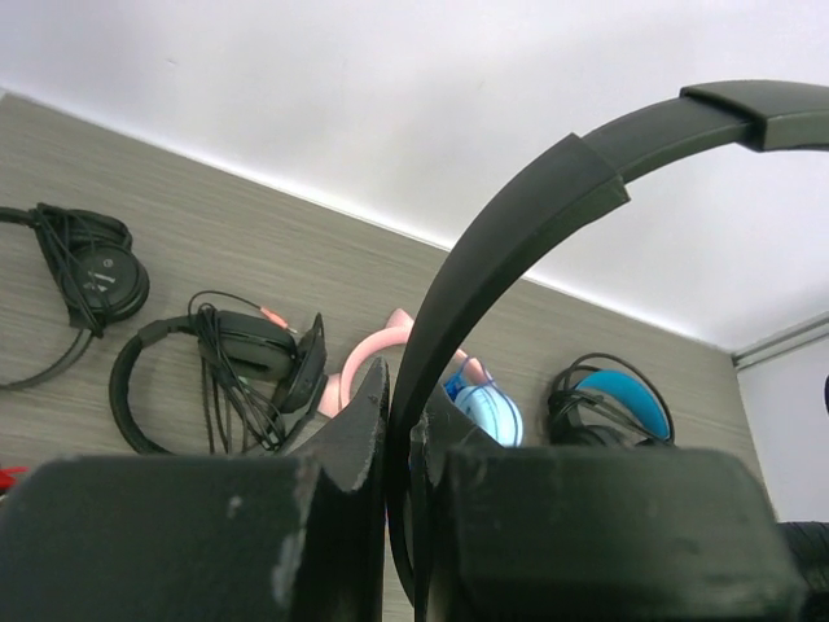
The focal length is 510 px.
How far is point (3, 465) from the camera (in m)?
0.40
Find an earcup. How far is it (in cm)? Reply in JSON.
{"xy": [482, 402], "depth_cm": 53.5}
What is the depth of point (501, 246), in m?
0.08
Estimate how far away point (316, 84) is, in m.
0.53
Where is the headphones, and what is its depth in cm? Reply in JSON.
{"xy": [101, 281], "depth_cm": 44.1}
